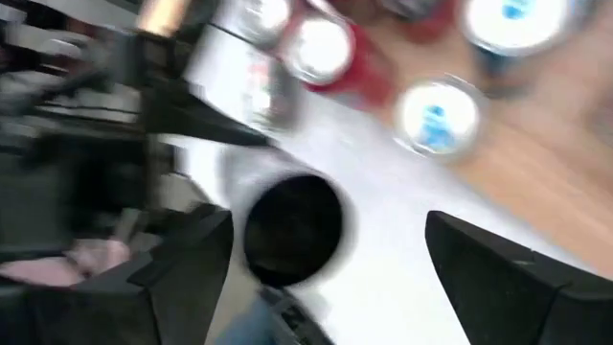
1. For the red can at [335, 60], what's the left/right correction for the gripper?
right 1.3 cm
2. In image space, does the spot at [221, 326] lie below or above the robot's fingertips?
below
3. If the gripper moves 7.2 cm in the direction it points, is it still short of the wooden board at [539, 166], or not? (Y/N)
Y
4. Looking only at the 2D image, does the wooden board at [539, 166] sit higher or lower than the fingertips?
higher
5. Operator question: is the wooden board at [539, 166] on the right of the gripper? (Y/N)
Y
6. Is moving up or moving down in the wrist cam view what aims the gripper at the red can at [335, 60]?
up
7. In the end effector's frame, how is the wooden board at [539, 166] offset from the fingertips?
right 19.1 cm, down 3.1 cm, forward 15.3 cm
